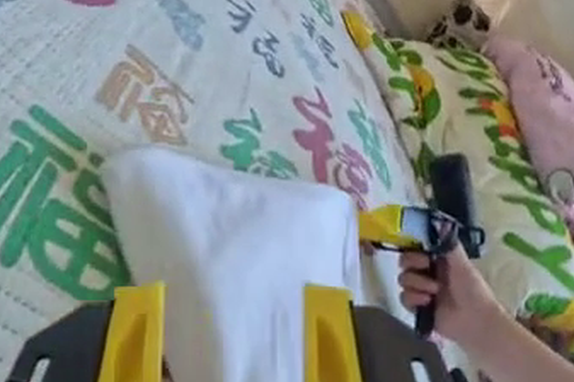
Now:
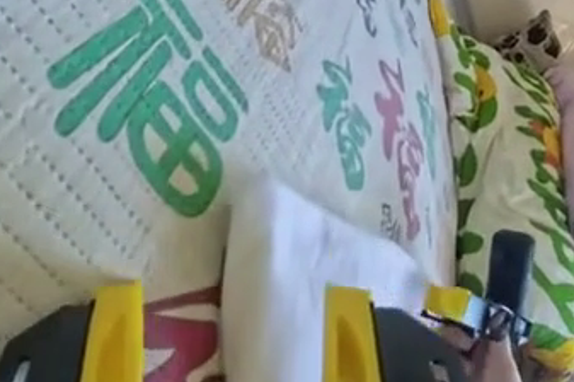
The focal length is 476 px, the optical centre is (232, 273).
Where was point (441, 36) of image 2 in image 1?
[365, 48]
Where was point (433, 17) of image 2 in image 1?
[352, 33]
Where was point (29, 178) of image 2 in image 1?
out of view
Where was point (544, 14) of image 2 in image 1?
out of view
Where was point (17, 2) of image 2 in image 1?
out of view
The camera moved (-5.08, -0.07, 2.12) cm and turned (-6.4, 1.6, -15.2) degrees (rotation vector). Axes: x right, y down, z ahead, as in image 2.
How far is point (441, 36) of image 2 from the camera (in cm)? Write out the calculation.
Same point in image 1: (365, 48)
Lens distortion: too large to triangulate
Depth ≈ 94.6 cm
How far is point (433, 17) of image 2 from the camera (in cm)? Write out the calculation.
Same point in image 1: (352, 33)
Lens distortion: too large to triangulate
Depth ≈ 93.5 cm
